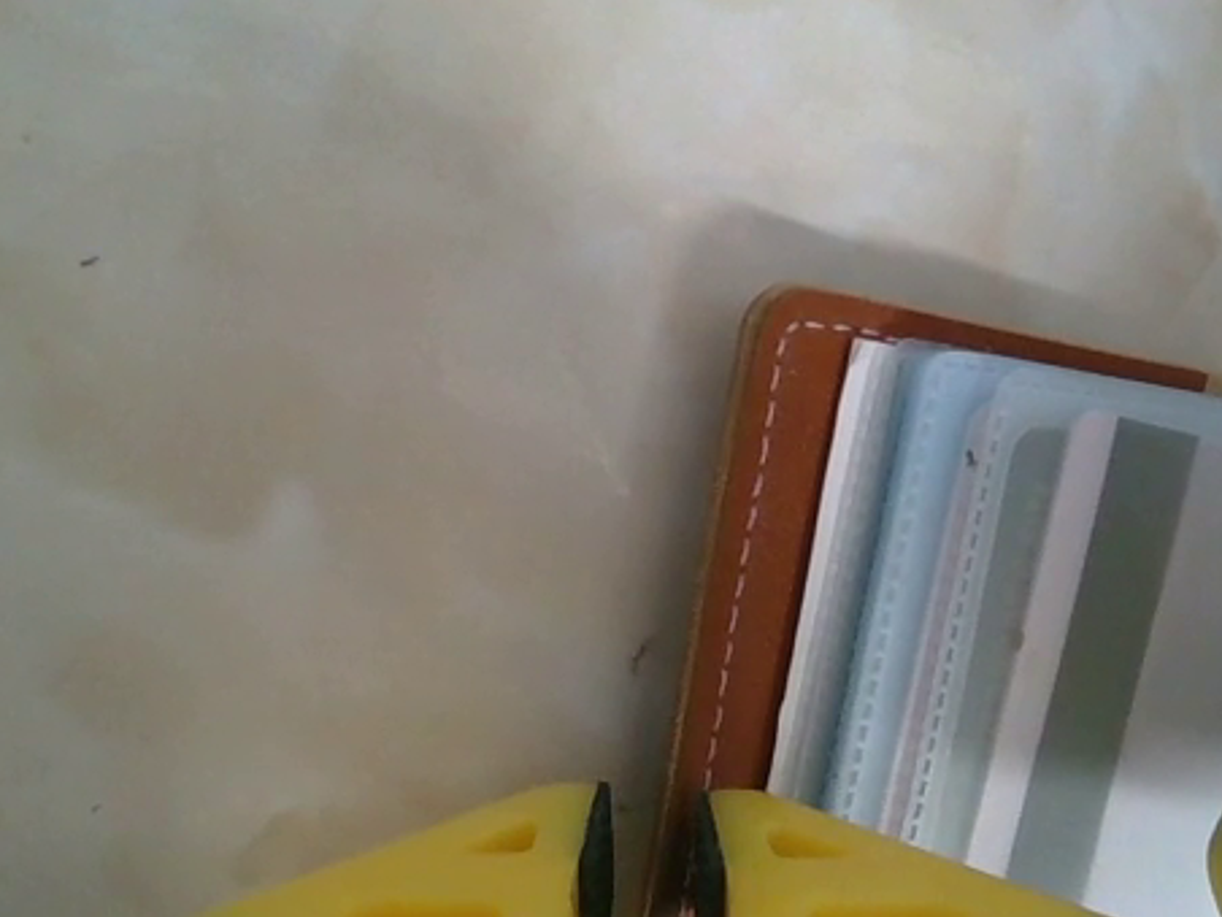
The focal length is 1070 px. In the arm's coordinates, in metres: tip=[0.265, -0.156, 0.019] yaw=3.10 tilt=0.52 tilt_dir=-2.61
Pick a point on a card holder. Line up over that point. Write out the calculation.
Card holder: at (752, 577)
Where the gripper would land: (650, 831)
Offset right in the image: about 0.009 m
Offset up in the image: about 0.022 m
Image right, in the arm's axes = (cos(yaw), sin(yaw)) = (cos(3.10), sin(3.10)) = (-0.999, 0.042)
Image up, in the arm's axes = (-sin(yaw), cos(yaw)) = (-0.042, -0.999)
Move = offset right * image right + offset up * image up = 0.009 * (-0.999, 0.042) + 0.022 * (-0.042, -0.999) = (-0.010, -0.022) m
New position = tip + move = (0.265, -0.156) + (-0.010, -0.022) = (0.255, -0.178) m
Distance to move = sqrt((-0.010)^2 + (-0.022)^2) = 0.024 m
Lined up to begin with (within 0.02 m)? 0.024 >= 0.02, so no
